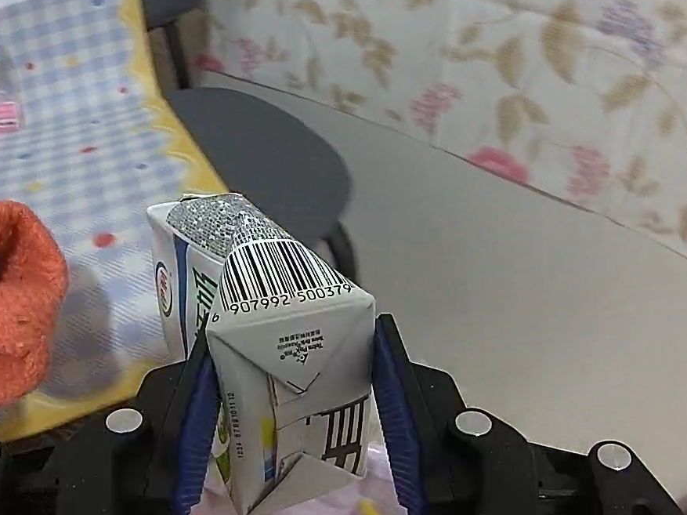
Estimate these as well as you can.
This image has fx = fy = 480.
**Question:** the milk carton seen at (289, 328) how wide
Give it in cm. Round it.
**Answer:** I'd say 4 centimetres.

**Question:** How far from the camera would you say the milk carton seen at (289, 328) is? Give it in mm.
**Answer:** The camera is 104 millimetres from the milk carton seen at (289, 328).

